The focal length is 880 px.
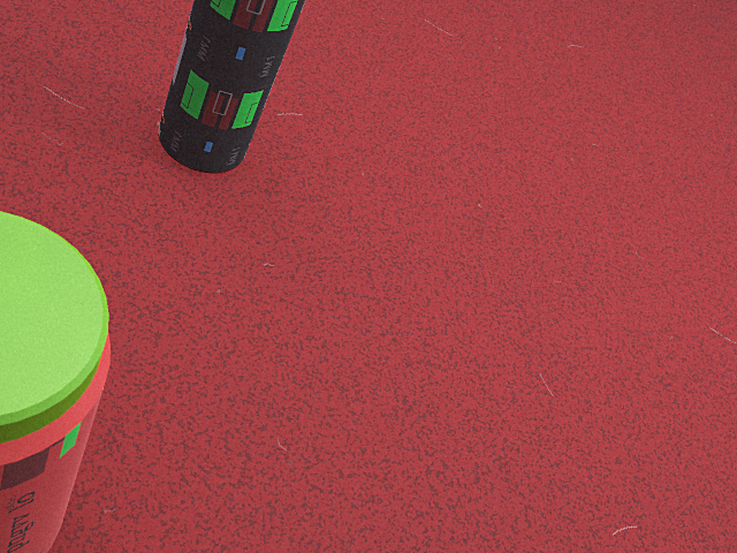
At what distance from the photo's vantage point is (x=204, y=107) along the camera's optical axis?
1.557 feet

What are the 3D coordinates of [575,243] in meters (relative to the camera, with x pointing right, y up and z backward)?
(0.142, 0.023, -0.608)

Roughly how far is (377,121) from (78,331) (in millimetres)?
380

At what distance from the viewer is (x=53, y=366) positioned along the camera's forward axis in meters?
0.25

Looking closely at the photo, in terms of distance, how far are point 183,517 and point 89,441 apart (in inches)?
2.13

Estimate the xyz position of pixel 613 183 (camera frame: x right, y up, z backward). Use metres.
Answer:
(0.185, 0.070, -0.670)

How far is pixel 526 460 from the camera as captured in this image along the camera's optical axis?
477mm

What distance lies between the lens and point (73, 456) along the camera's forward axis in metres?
0.28

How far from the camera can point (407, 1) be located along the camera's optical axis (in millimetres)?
717

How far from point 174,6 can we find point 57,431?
1.359 ft

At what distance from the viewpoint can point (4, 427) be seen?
23.8cm

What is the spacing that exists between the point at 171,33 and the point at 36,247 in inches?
13.59

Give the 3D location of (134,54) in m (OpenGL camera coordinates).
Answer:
(-0.148, 0.140, -0.555)

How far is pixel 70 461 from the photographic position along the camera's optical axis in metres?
0.28

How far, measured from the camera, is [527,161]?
64.5 cm

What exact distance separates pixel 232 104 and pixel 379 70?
0.652 feet

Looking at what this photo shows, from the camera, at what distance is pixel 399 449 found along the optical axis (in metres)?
0.45
